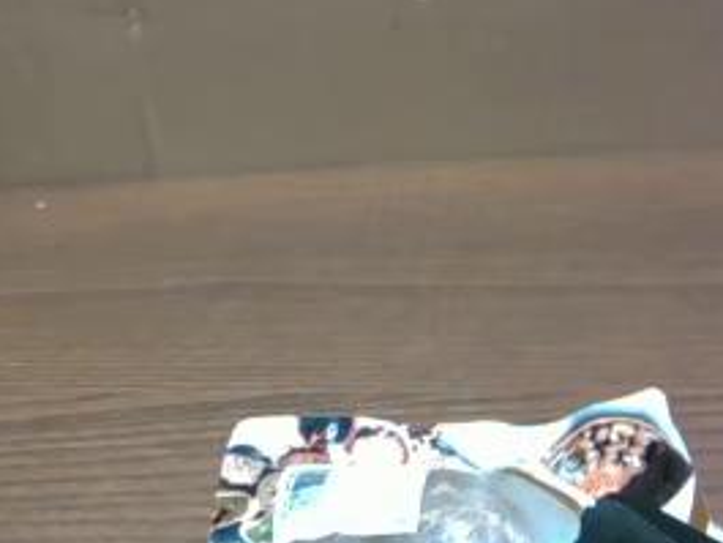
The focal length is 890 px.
**Question:** How far from the camera would you say the spot at pixel (x=252, y=208) is?
**Answer:** around 23.1 inches

**Question:** Quick one: depth of the spot at pixel (x=159, y=525)?
**Answer:** around 13.6 inches

**Question:** closest to cam between the spot at pixel (x=211, y=495) and the spot at pixel (x=20, y=15)?
**Answer:** the spot at pixel (x=211, y=495)

**Question:** If you stretched a string from the spot at pixel (x=94, y=296) straight to the spot at pixel (x=20, y=15), how long would it be?
**Answer:** around 8.9 inches

**Question:** Estimate the camera's range to the spot at pixel (x=94, y=296).
**Answer:** around 19.6 inches

